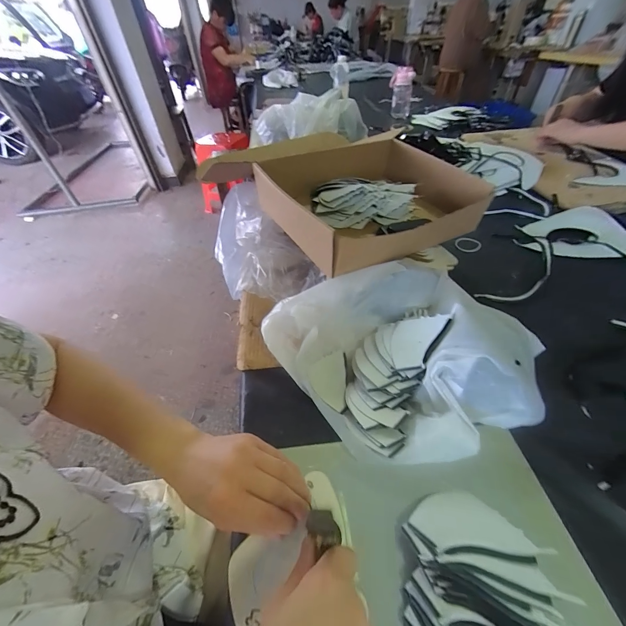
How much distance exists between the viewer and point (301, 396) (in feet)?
1.265

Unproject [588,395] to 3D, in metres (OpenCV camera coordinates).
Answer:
(0.364, 0.108, 0.377)

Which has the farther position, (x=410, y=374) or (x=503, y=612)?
(x=410, y=374)

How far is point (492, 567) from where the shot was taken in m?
0.222

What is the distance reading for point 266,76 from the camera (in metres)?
1.946

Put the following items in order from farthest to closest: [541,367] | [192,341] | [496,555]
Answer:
[192,341], [541,367], [496,555]

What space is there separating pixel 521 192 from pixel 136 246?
2213mm

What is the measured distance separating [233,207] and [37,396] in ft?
1.445

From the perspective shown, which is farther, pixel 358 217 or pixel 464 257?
pixel 464 257

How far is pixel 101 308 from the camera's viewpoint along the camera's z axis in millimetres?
1519

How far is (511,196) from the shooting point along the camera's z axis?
0.778 meters

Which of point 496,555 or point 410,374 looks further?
point 410,374

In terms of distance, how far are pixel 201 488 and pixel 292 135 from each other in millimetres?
942

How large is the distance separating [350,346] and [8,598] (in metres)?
0.356

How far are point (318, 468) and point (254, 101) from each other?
2630 mm

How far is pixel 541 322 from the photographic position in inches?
18.06

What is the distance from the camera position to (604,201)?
71.3cm

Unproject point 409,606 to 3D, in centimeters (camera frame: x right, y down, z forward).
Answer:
(7.7, 23.4, 22.8)

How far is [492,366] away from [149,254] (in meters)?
2.164

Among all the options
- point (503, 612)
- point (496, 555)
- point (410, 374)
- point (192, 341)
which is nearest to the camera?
point (503, 612)

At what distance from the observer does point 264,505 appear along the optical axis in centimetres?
24.4

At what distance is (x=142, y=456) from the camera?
0.916 feet

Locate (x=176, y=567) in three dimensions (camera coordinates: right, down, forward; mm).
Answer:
(-157, 292, 328)
